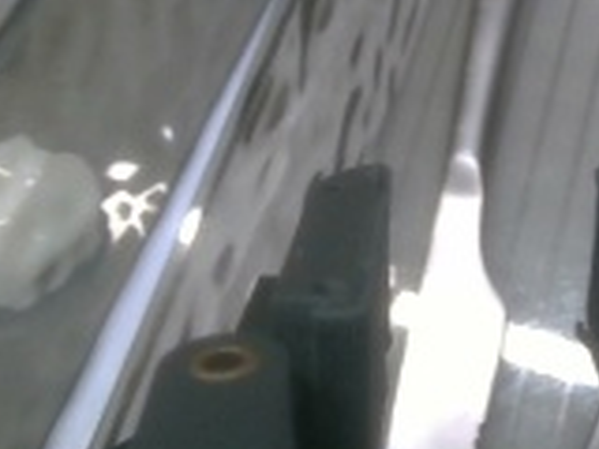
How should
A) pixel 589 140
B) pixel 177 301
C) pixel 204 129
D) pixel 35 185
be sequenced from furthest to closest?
pixel 204 129
pixel 589 140
pixel 35 185
pixel 177 301

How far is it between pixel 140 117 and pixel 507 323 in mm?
98

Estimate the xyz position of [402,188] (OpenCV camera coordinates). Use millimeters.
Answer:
(27, -9, 205)

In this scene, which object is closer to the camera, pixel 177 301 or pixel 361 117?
pixel 177 301

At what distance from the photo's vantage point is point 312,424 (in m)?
0.07

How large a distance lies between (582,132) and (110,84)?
11.3 centimetres

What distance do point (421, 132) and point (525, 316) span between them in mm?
54

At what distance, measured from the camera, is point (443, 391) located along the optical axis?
7.33 inches

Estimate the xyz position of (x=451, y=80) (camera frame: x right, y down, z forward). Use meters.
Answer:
(0.040, -0.038, 0.211)

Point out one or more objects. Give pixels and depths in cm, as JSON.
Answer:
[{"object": "knife", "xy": [451, 346], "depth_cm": 18.9}]

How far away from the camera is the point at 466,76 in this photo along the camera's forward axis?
0.21 metres

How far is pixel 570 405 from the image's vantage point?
17.8cm

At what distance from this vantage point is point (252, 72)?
13.8 centimetres

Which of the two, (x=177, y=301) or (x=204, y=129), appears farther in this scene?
(x=204, y=129)

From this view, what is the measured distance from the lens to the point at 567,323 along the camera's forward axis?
0.18 m

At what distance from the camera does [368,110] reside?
19.4 cm

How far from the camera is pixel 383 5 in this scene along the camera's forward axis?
185 mm
